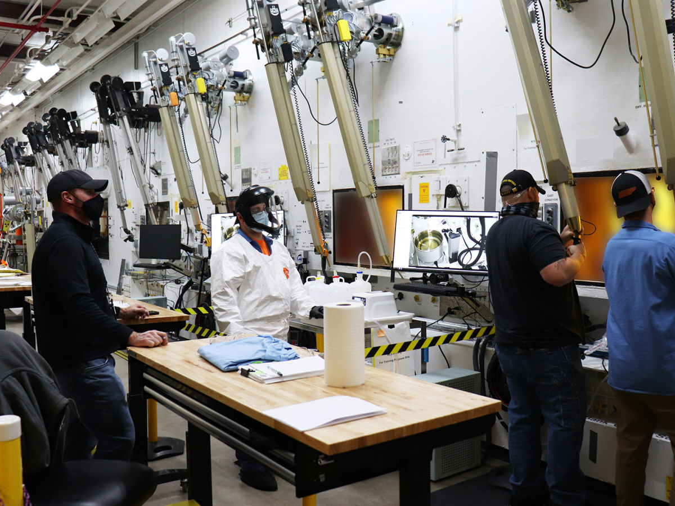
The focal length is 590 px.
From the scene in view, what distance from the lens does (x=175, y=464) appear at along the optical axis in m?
3.57

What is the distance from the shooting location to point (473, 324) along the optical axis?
4050mm

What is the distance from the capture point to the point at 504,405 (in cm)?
353

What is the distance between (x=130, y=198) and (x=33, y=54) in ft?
8.77

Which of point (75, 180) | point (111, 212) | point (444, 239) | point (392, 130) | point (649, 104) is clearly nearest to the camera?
point (75, 180)

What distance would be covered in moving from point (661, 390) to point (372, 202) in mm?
2554

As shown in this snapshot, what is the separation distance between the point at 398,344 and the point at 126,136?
229 inches

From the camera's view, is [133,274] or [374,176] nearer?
[374,176]

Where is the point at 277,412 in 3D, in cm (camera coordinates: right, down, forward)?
(-16, 42, 154)

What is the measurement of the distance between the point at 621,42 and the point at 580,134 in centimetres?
53

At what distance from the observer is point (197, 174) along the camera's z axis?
7.58m

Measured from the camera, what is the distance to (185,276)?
773cm

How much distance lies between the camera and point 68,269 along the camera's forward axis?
7.85ft

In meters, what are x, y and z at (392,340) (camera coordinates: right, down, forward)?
(0.34, 0.55, 3.69)

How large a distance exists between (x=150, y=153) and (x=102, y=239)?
114 inches

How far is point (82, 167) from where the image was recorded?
36.3ft

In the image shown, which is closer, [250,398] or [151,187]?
[250,398]

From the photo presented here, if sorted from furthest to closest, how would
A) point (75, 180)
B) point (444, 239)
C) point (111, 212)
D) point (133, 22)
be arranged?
1. point (111, 212)
2. point (133, 22)
3. point (444, 239)
4. point (75, 180)

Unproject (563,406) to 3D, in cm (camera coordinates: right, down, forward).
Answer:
(102, 69, 263)

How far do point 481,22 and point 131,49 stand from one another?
6.57 meters

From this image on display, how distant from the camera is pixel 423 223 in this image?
388 centimetres

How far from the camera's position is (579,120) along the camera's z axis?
3459 millimetres

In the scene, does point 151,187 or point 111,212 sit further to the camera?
point 111,212
